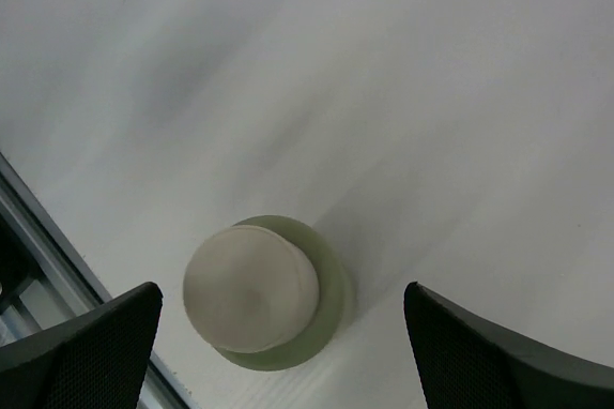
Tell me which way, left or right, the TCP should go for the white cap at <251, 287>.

left

